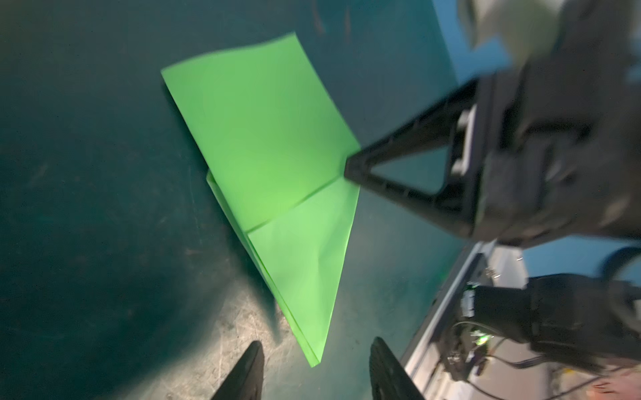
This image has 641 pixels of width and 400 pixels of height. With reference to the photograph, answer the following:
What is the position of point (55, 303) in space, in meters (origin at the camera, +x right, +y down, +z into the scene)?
(-0.121, 0.041, 0.103)

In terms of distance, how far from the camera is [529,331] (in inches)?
10.01

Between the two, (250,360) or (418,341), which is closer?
(250,360)

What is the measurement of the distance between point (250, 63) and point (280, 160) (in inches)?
2.85

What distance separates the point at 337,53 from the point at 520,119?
0.195 meters

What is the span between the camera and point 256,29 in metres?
0.179

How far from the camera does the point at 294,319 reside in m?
0.155

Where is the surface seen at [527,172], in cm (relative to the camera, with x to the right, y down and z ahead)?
(8.4, -1.4, 9.0)

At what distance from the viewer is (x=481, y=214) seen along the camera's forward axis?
0.095m

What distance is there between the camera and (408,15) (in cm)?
33.6

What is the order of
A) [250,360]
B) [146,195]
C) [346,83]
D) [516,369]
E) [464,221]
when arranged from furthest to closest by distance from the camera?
[516,369] > [346,83] > [146,195] > [464,221] > [250,360]

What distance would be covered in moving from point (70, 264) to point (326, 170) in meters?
0.152

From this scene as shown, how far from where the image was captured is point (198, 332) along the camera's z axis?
13.4 centimetres

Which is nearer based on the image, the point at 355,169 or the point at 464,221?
the point at 464,221

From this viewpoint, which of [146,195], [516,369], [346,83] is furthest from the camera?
[516,369]

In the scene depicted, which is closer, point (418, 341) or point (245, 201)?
point (245, 201)

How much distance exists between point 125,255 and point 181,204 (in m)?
0.036

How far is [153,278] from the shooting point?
0.409 ft

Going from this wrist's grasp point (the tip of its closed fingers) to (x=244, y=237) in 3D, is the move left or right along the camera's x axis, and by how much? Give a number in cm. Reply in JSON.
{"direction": "left", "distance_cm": 4.8}

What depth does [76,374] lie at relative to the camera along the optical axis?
4.10 inches

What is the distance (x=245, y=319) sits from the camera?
0.151 metres

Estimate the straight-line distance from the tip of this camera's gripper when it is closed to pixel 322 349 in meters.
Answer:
0.076

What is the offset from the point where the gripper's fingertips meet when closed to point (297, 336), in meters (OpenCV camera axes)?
(-0.013, 0.031, 0.059)

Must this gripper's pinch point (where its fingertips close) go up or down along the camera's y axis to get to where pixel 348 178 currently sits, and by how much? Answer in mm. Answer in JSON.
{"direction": "up", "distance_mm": 70}

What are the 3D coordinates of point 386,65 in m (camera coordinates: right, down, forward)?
(0.087, -0.170, 0.284)

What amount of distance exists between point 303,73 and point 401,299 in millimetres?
233

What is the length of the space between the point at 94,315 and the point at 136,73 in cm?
12.5
